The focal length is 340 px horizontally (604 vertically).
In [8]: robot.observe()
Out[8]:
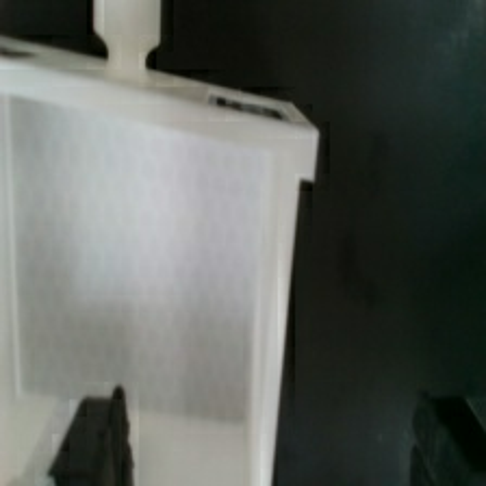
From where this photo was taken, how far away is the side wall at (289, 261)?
Its depth is about 9.5 centimetres.
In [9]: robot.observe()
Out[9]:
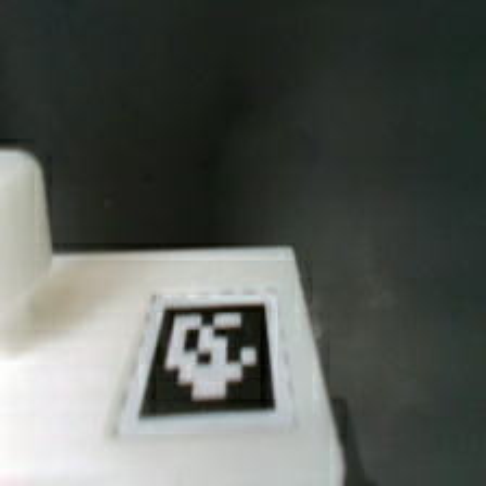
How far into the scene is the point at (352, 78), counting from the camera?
Maybe 11.7 centimetres.
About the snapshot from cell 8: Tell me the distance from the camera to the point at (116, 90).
Roughly 8.6 centimetres from the viewpoint.
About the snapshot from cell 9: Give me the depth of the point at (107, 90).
Depth: 11.7 centimetres.
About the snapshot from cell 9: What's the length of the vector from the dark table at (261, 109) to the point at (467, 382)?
I'd say 10.9 centimetres.
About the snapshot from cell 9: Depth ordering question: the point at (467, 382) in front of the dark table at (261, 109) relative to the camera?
no
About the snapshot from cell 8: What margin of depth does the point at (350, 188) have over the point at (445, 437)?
Estimated 6.4 centimetres.
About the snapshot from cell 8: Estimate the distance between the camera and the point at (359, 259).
Roughly 14.2 centimetres from the viewpoint.
